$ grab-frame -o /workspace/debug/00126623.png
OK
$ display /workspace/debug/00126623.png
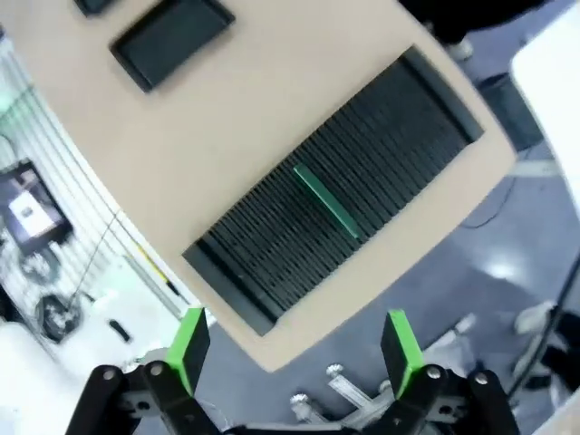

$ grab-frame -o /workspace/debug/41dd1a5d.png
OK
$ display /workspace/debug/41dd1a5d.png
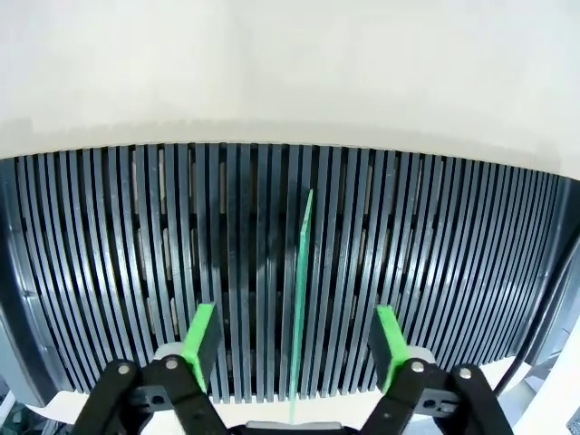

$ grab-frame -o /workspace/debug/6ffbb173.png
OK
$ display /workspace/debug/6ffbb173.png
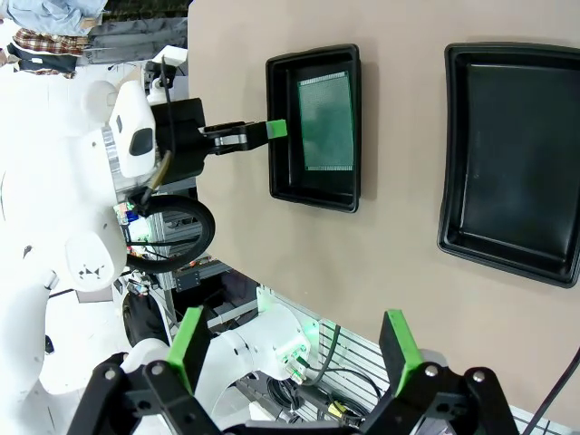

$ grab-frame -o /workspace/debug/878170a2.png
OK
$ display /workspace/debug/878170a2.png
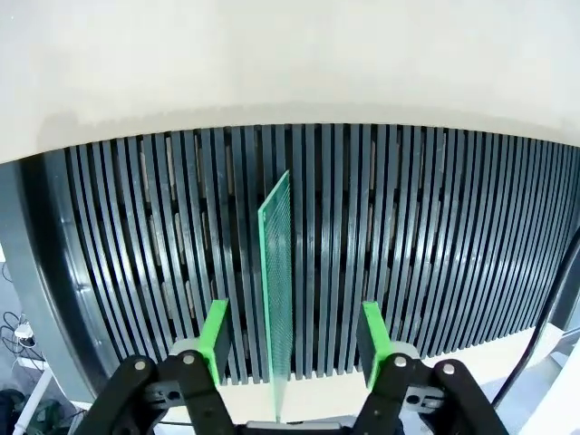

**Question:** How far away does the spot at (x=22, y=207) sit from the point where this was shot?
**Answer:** 13.6cm

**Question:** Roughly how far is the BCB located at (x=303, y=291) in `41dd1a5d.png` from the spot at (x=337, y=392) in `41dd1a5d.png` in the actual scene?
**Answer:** 10.6cm

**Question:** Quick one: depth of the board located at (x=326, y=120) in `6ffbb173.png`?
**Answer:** 39.1cm

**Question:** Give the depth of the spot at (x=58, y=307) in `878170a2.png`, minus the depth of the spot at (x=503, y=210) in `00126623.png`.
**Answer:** -124.7cm

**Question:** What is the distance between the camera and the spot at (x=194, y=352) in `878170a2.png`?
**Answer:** 10.2cm

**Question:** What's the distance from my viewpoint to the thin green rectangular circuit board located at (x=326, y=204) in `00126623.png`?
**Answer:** 46.0cm

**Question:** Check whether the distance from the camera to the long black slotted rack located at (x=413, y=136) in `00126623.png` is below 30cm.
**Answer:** no

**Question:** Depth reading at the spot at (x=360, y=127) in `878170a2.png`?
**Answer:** 17.3cm

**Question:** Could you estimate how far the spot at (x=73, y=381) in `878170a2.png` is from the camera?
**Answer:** 17.6cm

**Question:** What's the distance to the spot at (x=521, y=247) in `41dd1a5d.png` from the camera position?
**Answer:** 20.9cm

